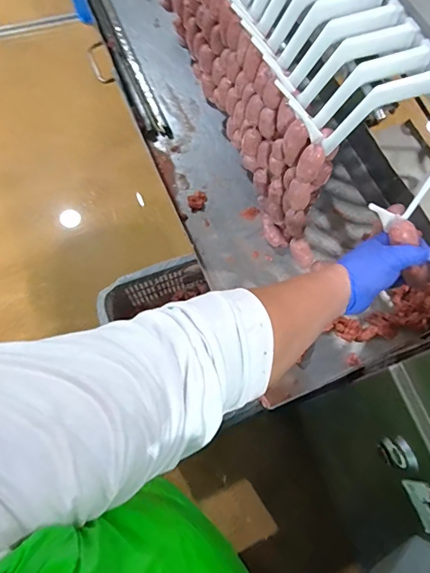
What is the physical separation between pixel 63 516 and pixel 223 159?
0.770m

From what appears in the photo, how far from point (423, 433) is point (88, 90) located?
5.879ft

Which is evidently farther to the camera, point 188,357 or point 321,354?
point 321,354

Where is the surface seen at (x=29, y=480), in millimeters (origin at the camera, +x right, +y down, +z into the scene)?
(-80, 81, 204)

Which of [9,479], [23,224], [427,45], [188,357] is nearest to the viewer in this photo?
[9,479]

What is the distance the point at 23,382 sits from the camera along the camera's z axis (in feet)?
0.758

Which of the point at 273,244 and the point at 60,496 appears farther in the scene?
the point at 273,244

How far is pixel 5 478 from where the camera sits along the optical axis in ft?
0.644

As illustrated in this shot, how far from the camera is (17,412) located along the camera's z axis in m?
0.214

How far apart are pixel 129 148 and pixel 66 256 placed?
0.477 meters

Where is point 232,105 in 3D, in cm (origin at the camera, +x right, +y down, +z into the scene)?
(3.4, -33.8, 74.6)

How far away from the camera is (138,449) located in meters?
0.269

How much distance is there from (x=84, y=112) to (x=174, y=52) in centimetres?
89.1

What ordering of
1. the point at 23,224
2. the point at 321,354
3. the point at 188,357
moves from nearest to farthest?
the point at 188,357
the point at 321,354
the point at 23,224

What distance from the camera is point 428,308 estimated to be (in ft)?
2.382

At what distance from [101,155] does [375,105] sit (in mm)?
1369

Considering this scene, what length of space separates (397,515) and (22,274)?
1.354 metres

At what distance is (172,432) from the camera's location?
12.10 inches

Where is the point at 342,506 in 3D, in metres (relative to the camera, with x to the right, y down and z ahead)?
(0.343, 0.562, 1.184)

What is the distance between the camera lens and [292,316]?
0.408 metres

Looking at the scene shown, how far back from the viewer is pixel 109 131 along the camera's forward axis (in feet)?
5.488

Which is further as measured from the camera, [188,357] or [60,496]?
[188,357]

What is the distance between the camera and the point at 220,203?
85.2cm
